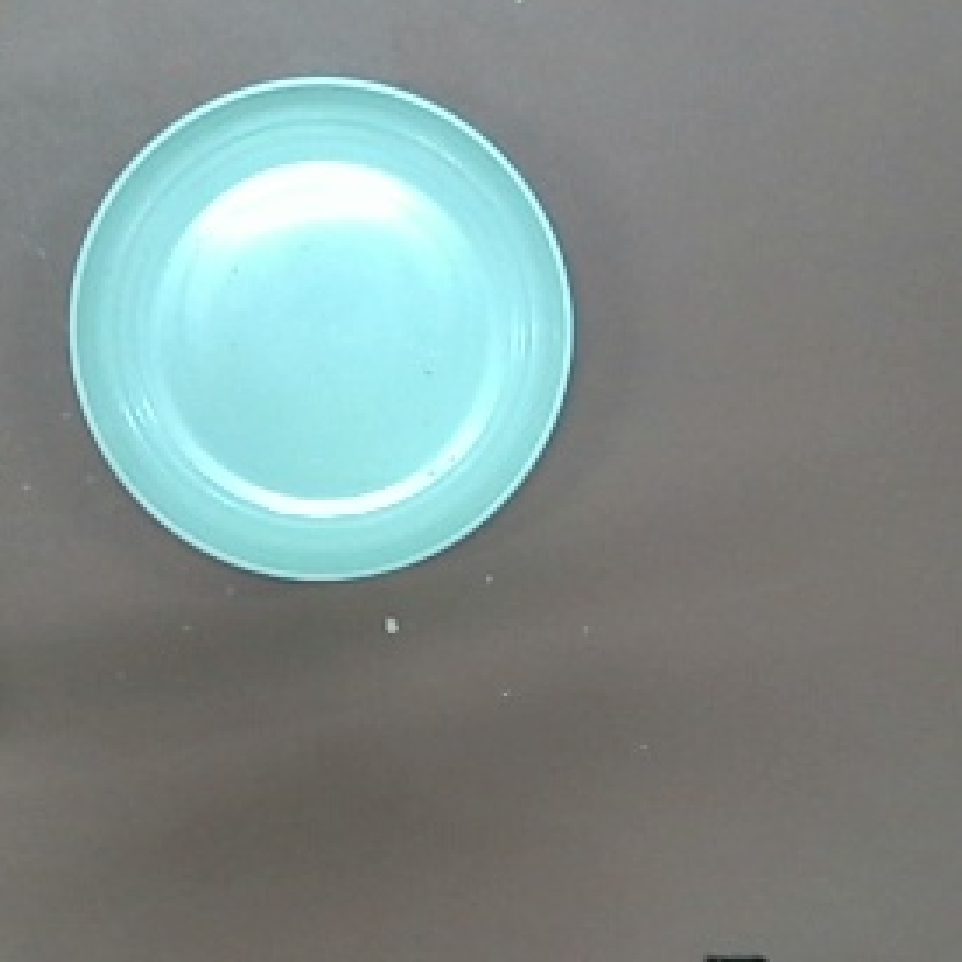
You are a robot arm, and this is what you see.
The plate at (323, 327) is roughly 19.9cm across.
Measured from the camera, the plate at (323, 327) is 55.5cm away.
